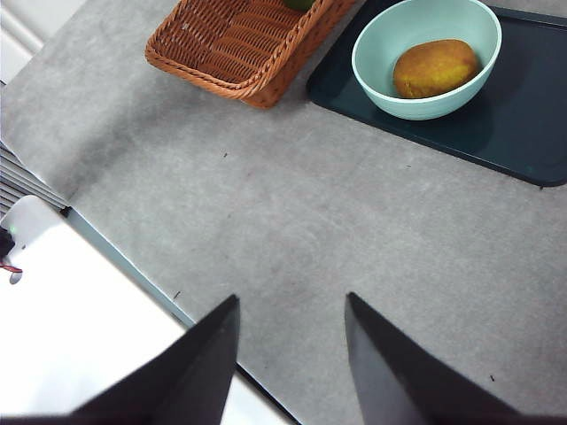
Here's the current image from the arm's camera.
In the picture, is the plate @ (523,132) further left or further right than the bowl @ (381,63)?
right
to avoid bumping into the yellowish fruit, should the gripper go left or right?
left
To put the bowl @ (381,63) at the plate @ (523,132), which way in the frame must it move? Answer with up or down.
down
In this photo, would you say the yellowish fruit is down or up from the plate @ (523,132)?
up
